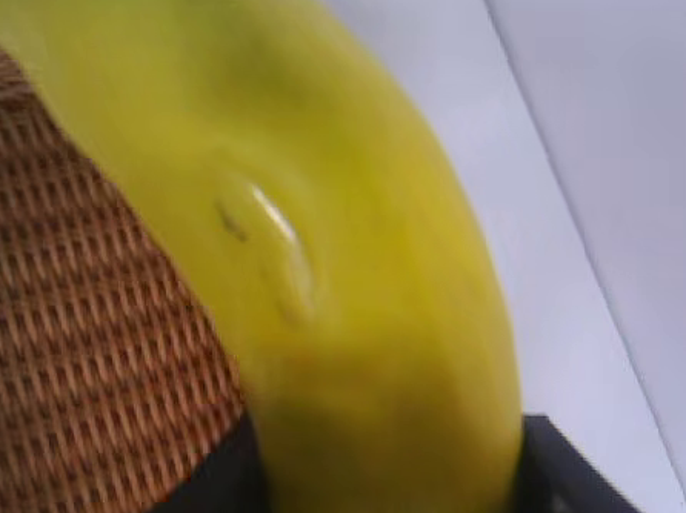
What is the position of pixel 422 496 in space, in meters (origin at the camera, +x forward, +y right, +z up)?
(0.093, 0.009, -0.029)

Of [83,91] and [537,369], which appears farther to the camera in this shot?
[537,369]

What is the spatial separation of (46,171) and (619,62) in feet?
0.827

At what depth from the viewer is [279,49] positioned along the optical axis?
0.090 meters

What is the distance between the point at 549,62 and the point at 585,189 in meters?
0.066

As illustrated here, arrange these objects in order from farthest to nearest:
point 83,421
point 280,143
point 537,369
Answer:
1. point 537,369
2. point 83,421
3. point 280,143

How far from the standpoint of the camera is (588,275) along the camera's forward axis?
14.75 inches

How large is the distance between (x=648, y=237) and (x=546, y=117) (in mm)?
76

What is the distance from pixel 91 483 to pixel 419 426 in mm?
205

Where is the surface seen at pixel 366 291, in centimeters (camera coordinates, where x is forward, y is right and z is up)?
(8.9, 0.3, -0.4)

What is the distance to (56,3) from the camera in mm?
95

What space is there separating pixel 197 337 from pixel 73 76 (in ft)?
0.653

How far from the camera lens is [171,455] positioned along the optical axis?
276 mm

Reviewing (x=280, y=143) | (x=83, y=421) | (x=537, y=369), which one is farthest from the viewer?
(x=537, y=369)

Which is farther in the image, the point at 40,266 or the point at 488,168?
the point at 488,168

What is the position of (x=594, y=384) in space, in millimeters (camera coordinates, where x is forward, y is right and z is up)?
(363, 118, -60)

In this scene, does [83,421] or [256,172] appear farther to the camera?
[83,421]

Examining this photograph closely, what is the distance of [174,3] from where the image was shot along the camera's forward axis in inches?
3.58

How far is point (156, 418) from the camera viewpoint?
0.277 m

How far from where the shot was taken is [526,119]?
0.379m

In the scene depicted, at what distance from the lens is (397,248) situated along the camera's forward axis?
0.291ft

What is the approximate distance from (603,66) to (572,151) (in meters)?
0.042

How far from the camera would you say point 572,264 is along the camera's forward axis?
0.372 meters
